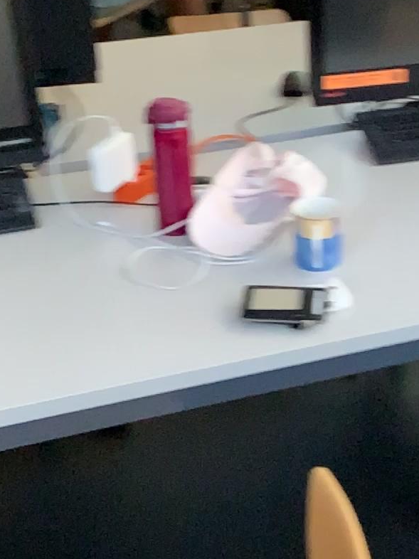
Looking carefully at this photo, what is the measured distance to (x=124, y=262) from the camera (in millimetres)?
1740

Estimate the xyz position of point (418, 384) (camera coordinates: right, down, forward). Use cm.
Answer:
(48, 24, 261)

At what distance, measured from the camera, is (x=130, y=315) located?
1602 mm

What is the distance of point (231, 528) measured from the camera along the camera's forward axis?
7.49ft

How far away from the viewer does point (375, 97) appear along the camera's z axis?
2.10 meters

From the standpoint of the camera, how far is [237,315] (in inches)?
62.6

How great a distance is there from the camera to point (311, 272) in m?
1.62

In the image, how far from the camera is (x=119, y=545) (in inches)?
88.6

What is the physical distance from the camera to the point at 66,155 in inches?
79.9

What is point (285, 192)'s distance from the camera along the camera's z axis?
1829 millimetres
